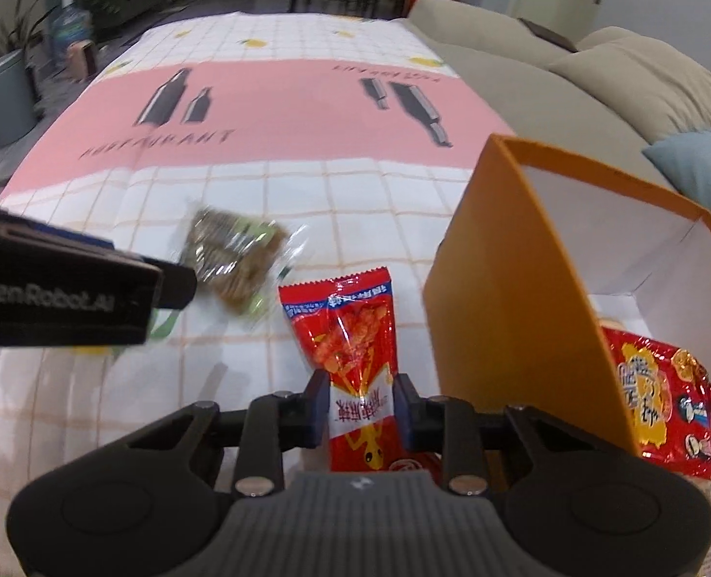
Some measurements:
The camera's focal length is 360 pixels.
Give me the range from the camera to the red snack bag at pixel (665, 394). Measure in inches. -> 5.7
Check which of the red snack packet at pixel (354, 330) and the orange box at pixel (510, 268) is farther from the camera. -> red snack packet
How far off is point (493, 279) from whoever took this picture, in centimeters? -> 14.1
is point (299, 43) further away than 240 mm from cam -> yep
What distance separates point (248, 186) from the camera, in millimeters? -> 271
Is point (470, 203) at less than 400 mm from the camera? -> yep
